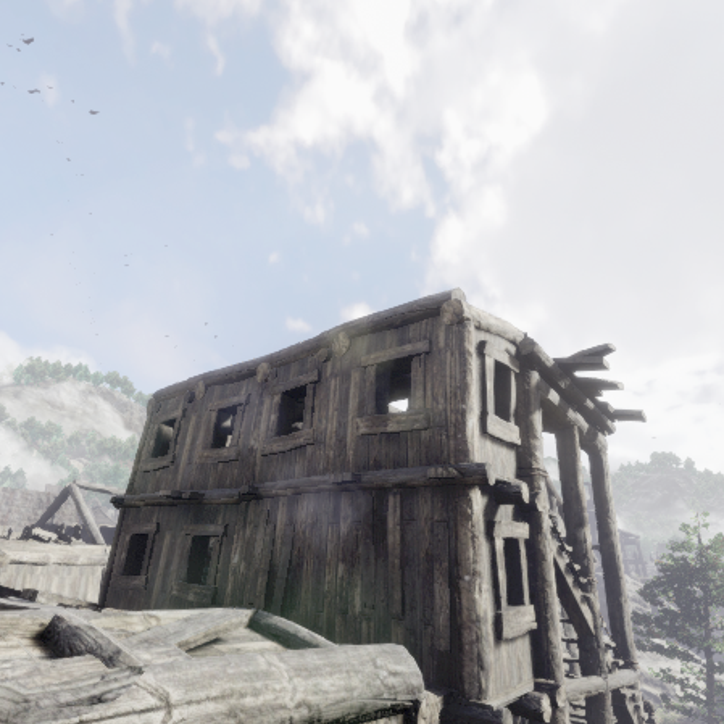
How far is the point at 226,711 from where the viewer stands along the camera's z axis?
2751mm

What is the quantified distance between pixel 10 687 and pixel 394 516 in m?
5.50

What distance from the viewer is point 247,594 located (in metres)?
8.51

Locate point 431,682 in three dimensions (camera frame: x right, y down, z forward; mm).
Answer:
(868, 4055, 6117)

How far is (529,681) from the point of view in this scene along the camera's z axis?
273 inches

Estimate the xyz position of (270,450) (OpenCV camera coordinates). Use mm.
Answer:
(-1748, 1744, 9560)

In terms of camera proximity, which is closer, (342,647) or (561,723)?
(342,647)

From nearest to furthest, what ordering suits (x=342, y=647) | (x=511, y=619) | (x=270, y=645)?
1. (x=342, y=647)
2. (x=270, y=645)
3. (x=511, y=619)

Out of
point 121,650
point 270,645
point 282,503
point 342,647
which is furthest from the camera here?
point 282,503

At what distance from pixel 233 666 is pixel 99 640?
138 cm

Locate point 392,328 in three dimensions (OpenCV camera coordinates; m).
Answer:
(0.50, -0.50, 8.88)

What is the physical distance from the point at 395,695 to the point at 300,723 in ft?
3.66

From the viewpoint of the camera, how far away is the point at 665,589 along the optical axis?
1998 cm

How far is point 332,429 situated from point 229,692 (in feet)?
19.8

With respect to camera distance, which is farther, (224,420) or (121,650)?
(224,420)

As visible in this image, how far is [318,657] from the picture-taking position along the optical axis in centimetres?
361

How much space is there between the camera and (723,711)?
2632 cm

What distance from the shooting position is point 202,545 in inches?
401

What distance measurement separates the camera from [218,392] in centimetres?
1164

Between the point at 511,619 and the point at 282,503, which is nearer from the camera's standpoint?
the point at 511,619

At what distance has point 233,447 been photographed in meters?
10.3

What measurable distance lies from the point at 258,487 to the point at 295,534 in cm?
131

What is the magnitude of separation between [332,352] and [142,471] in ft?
20.3
